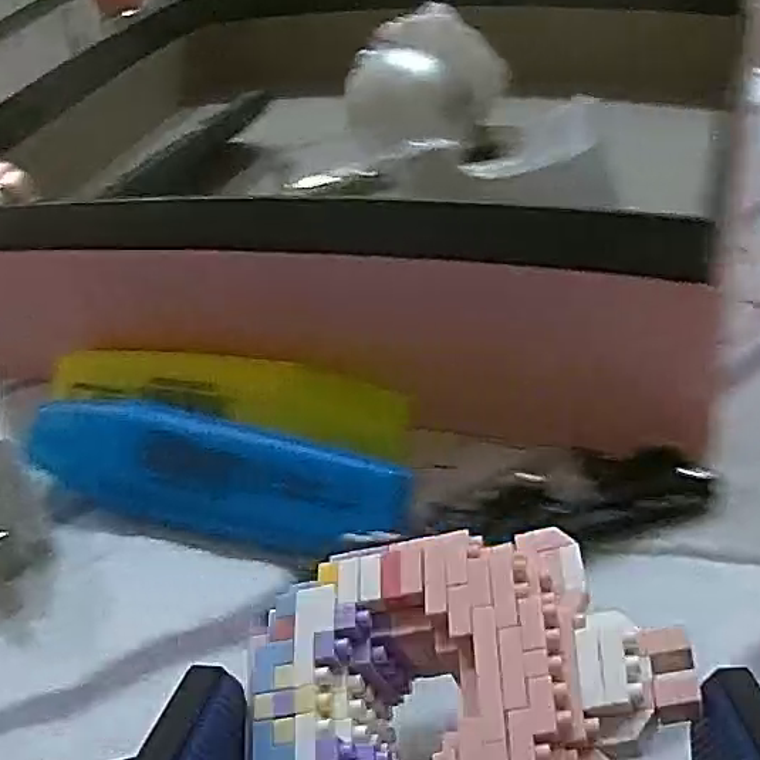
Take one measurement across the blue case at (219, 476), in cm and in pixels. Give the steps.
Real size ≈ 2.7 cm
Opposite edges: (204, 542), (232, 421)
Apparent size = √((232 − 204)² + (542 − 421)²) = 124 px
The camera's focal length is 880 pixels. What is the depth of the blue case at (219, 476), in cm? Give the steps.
Distance from the camera = focal length × real size ÷ apparent size = 880 × 2.7 ÷ 124 = 19.2 cm
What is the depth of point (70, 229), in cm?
19.8
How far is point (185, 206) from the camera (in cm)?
18.3
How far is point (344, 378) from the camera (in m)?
0.196
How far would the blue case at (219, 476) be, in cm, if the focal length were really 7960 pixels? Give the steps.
Distance from the camera = focal length × real size ÷ apparent size = 7960 × 2.7 ÷ 124 = 173.3 cm
